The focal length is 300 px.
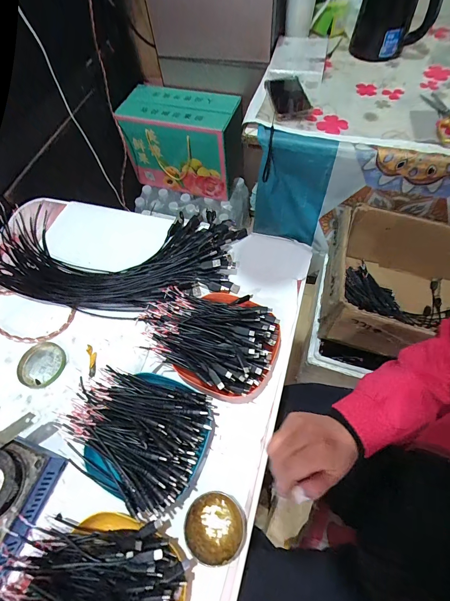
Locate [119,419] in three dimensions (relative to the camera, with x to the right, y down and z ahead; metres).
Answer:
(-0.127, 0.143, 0.366)

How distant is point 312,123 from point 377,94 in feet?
0.60

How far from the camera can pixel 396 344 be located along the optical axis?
0.61 meters

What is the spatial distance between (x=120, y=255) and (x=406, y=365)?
0.84 meters

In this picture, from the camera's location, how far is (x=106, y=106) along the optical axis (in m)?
0.80

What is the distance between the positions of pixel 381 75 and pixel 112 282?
799mm

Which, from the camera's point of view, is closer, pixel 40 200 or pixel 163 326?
pixel 163 326

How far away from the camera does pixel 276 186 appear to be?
0.74 m

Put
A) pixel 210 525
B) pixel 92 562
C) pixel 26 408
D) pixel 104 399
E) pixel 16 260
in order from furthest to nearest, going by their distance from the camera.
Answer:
pixel 16 260 > pixel 26 408 > pixel 104 399 > pixel 210 525 > pixel 92 562

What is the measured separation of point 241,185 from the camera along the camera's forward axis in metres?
1.02

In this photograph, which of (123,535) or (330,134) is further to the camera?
(330,134)

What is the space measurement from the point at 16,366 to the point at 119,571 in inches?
12.09

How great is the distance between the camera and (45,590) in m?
0.28

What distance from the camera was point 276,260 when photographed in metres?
0.51

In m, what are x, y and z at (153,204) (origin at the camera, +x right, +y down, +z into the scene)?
(-0.232, -0.309, 0.982)

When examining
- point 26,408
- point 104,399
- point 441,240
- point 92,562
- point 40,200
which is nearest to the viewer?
point 92,562

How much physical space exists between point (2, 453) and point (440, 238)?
2.942ft

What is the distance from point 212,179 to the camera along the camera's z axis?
91.3cm

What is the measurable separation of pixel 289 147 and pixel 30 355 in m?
0.62

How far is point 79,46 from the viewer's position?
2.222ft

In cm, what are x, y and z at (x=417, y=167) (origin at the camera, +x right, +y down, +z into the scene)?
(38.0, -26.2, 59.9)

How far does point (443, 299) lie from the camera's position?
2.672 ft

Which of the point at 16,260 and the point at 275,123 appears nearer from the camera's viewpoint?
the point at 16,260
